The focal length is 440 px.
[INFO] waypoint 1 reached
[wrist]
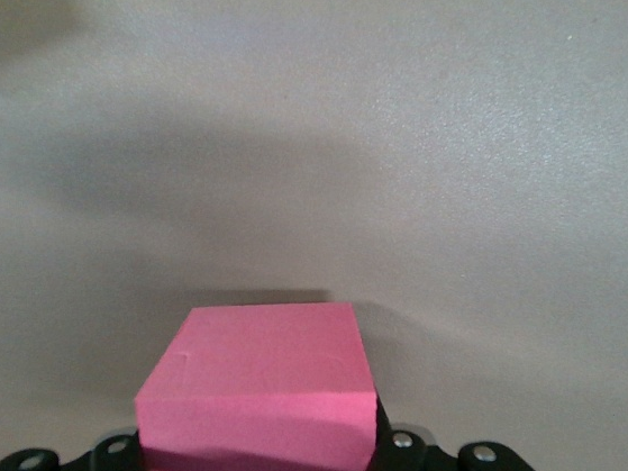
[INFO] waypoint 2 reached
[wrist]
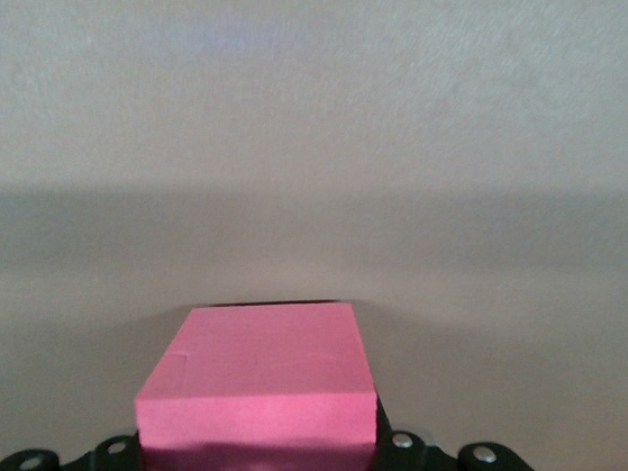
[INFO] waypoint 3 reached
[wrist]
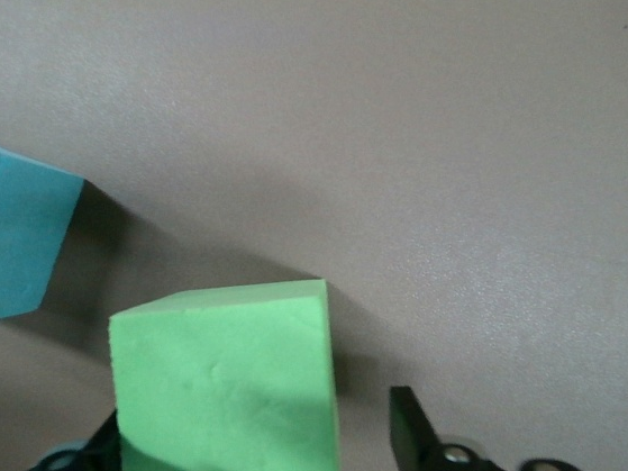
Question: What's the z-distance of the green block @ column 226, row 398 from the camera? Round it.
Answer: 0.11 meters.

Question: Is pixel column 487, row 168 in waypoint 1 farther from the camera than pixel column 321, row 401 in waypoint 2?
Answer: Yep.

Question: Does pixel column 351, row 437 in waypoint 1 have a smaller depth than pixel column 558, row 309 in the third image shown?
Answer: Yep.

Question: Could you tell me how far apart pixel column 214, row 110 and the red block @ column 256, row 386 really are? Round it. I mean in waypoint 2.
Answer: 0.09 meters.

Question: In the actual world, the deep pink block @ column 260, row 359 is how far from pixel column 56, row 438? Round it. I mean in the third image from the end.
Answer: 0.14 meters.

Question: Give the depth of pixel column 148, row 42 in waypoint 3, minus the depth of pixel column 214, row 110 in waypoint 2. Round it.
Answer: 0.03 meters.

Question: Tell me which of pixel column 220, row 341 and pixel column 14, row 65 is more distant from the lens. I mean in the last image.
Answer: Pixel column 14, row 65.

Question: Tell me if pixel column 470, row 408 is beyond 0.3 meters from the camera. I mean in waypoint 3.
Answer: Nope.

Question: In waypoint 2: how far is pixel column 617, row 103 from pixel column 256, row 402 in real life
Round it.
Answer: 0.16 meters.

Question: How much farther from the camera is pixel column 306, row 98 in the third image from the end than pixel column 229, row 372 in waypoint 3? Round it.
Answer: 0.05 meters.

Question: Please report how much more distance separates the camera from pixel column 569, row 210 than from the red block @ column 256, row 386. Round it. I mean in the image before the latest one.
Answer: 0.06 meters.

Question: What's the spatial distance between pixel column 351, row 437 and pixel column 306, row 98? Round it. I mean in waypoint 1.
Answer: 0.12 meters.

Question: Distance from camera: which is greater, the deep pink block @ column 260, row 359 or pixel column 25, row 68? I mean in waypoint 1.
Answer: Pixel column 25, row 68.

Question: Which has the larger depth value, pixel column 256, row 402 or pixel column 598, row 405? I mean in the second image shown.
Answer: Pixel column 598, row 405.

